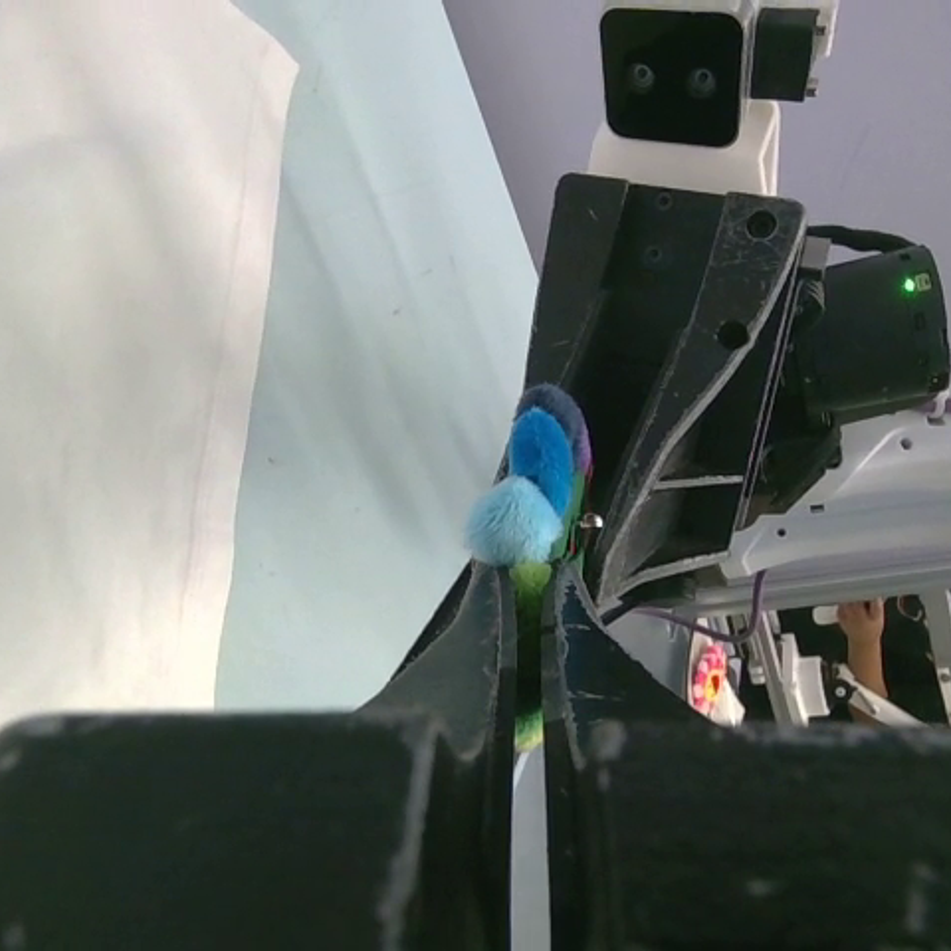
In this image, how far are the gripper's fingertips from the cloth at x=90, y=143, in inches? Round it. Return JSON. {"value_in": 11}
